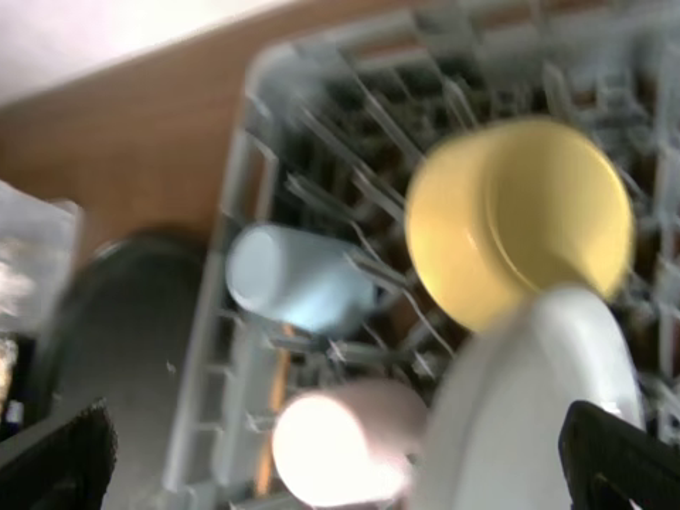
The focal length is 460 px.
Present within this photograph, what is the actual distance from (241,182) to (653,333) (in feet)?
0.918

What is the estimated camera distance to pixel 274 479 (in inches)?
14.04

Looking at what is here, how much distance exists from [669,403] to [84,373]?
0.561 metres

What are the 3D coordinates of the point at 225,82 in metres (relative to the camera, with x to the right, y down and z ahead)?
(-0.135, -0.204, 0.541)

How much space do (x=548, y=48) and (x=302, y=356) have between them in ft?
0.905

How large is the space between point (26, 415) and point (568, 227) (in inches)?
24.66

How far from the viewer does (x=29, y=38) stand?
0.662 metres

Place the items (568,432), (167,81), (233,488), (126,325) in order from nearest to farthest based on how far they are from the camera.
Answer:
(568,432) → (233,488) → (126,325) → (167,81)

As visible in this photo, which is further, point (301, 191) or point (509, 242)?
point (301, 191)

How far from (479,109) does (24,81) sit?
2.673 ft

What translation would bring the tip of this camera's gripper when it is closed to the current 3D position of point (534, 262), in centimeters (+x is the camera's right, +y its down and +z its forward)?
(9.1, -3.1, 11.6)

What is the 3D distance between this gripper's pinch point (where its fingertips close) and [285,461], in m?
0.173

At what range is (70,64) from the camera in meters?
0.715

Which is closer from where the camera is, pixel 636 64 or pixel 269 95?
pixel 636 64

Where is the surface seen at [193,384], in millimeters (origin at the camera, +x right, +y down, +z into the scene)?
(-99, 87, 308)

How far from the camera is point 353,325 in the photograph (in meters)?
0.337

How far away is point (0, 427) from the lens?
1.778ft

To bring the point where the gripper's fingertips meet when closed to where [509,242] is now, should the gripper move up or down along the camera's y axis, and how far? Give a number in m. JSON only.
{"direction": "up", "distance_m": 0.040}

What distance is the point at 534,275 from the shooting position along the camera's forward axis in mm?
210

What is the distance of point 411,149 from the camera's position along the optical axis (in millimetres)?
359

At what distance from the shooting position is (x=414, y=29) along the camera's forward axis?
29.7cm

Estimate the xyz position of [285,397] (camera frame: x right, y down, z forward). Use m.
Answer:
(-0.044, 0.114, 0.368)

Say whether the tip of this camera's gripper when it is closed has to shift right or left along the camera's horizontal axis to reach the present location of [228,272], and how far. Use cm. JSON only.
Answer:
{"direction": "left", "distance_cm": 7.4}

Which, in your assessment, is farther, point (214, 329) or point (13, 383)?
point (13, 383)

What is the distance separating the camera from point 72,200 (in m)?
0.656

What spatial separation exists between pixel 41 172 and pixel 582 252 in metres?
0.798

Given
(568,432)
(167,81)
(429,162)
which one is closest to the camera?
(568,432)
